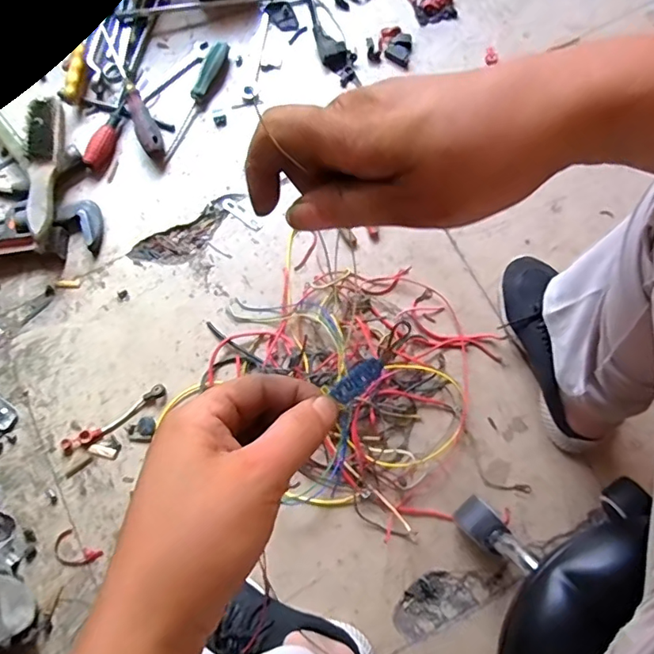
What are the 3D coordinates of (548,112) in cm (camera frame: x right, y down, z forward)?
(8.1, -7.9, 19.5)

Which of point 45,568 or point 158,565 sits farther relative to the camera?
point 45,568

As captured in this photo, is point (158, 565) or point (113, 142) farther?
point (113, 142)

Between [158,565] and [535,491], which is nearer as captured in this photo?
[158,565]

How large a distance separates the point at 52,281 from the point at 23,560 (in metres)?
0.354

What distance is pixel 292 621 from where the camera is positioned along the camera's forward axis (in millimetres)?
559

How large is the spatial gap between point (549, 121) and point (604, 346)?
33.4 cm

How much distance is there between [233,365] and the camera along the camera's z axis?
26.96 inches

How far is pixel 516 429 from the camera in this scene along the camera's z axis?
0.662 meters

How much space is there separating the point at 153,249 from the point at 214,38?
338 millimetres

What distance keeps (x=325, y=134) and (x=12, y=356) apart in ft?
2.128

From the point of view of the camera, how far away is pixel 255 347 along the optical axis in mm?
691

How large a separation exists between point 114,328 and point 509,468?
1.757 feet

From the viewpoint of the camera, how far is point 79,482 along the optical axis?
2.164 ft

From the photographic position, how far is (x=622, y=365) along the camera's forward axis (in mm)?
469

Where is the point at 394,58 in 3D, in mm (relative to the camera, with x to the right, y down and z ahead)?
(99, -395, 778)

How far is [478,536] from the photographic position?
58.9cm

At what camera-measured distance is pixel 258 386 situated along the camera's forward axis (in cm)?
25.8

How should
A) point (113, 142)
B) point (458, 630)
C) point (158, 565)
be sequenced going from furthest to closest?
point (113, 142)
point (458, 630)
point (158, 565)

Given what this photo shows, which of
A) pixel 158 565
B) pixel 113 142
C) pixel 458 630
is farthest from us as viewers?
pixel 113 142

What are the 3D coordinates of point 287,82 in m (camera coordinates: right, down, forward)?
(-0.059, -0.362, 0.786)

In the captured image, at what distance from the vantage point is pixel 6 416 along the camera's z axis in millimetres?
677
